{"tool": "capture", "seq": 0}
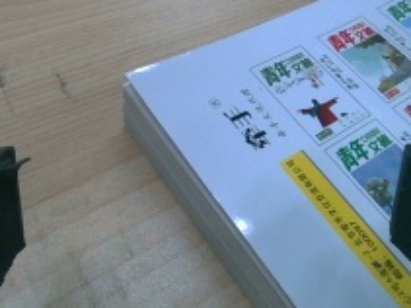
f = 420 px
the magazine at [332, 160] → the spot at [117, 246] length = 7.0 cm
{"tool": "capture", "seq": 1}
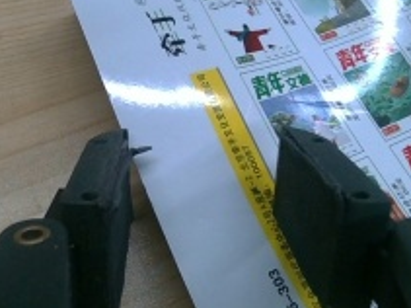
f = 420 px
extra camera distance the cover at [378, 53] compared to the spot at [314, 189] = 7.4 cm
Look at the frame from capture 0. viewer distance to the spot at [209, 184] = 11.9 cm
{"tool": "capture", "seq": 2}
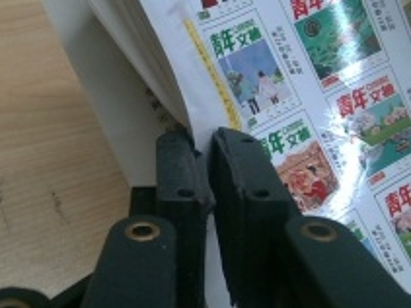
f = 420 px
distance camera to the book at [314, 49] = 14.1 cm
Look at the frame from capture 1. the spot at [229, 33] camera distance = 14.2 cm
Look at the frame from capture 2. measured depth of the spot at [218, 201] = 9.3 cm
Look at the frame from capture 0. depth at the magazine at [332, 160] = 13.1 cm
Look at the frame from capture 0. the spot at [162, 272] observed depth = 12.8 cm
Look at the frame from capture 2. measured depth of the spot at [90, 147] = 19.1 cm
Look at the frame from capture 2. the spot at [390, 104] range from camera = 14.6 cm
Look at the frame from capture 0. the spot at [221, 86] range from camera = 13.8 cm
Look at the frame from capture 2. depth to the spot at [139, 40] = 10.5 cm
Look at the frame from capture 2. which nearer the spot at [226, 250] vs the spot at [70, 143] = the spot at [226, 250]
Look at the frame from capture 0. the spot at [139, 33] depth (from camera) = 17.5 cm
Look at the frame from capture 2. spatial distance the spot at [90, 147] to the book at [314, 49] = 10.6 cm
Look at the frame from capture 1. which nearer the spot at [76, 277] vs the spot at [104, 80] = the spot at [76, 277]
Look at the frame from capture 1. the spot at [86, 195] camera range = 7.3 cm
